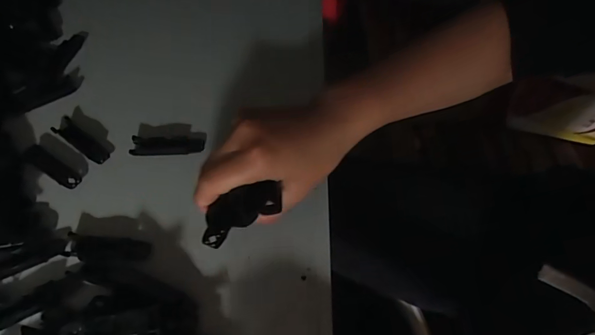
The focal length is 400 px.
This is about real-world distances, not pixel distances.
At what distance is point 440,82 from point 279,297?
21.0cm

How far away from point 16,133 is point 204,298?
0.807 feet

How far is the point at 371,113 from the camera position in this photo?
308 millimetres

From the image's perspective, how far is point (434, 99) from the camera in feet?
1.109

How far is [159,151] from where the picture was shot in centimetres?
35.5

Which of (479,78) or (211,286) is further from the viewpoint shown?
(479,78)

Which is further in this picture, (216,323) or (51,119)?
(51,119)

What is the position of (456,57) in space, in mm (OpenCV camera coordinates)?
(127, -88, 328)

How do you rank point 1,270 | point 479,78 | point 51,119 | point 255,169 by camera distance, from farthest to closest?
point 51,119
point 479,78
point 1,270
point 255,169

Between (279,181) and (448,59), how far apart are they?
0.566ft

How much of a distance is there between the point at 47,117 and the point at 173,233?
18.5 cm

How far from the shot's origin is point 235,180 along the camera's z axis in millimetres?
264

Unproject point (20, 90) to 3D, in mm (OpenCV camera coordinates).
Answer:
(-276, -76, 385)

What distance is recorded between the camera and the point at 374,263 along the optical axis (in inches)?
18.42

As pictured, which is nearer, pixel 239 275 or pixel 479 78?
pixel 239 275

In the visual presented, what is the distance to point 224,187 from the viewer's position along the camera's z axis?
266 millimetres

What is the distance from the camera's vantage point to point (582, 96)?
0.642 m

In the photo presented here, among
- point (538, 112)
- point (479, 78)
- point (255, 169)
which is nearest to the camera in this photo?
point (255, 169)

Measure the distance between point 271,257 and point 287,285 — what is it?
25mm

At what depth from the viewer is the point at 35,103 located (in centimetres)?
38.3

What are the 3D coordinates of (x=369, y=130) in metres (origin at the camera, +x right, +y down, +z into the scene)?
(0.055, -0.028, 0.312)

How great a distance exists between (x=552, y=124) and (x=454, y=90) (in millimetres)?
457

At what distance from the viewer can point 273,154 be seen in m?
0.263
